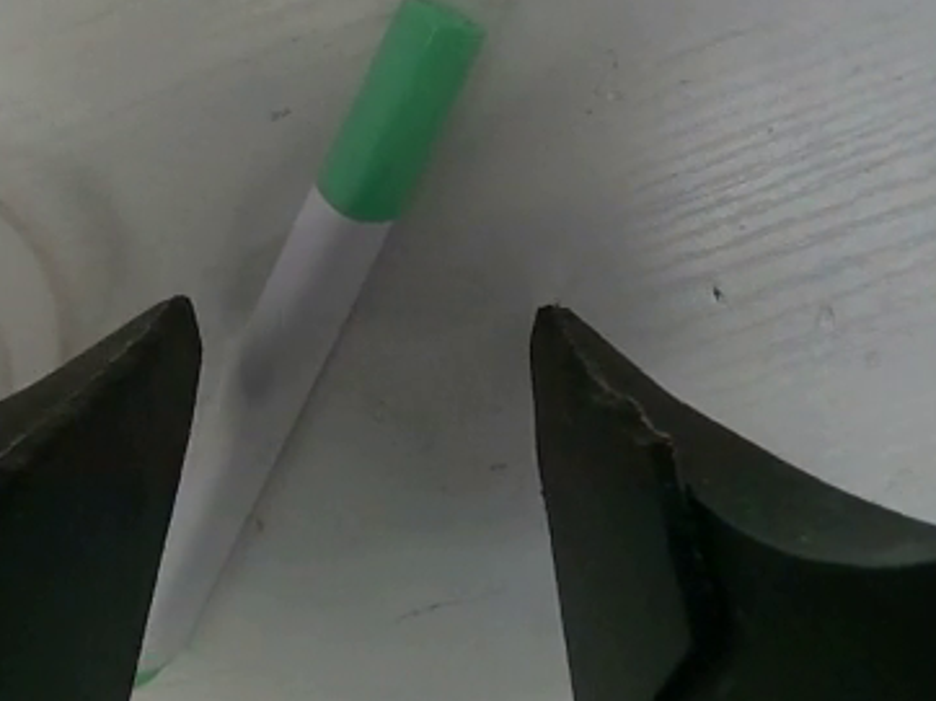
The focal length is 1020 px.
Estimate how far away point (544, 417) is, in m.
0.143
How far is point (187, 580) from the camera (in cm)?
16.9
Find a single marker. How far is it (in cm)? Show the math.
Position in the image: (311, 278)
Endpoints: (248, 319), (330, 358)
Size in the image = √((330 − 248)² + (358 − 319)²) = 91 px
True size ≈ 1.4 cm
Depth = focal length × true size ÷ size in the image = 1020 × 1.4 ÷ 91 = 15.7 cm
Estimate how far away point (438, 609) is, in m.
0.167
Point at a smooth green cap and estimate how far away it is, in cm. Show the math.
Position in the image: (407, 102)
Endpoints: (349, 215), (450, 5)
Size in the image = √((450 − 349)² + (215 − 5)²) = 233 px
True size ≈ 3.2 cm
Depth = focal length × true size ÷ size in the image = 1020 × 3.2 ÷ 233 = 14.0 cm
